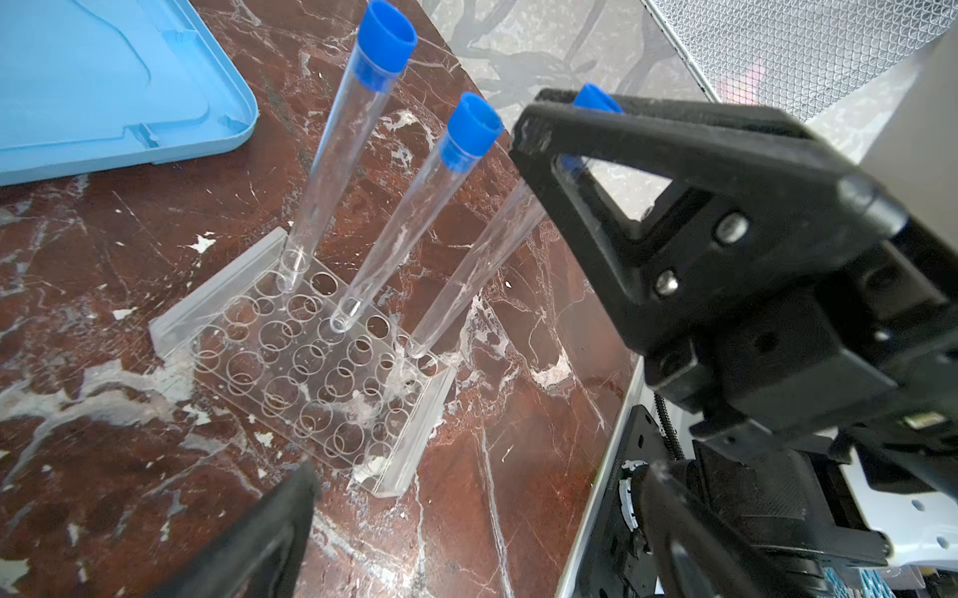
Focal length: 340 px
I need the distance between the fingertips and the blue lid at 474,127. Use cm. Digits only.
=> 10
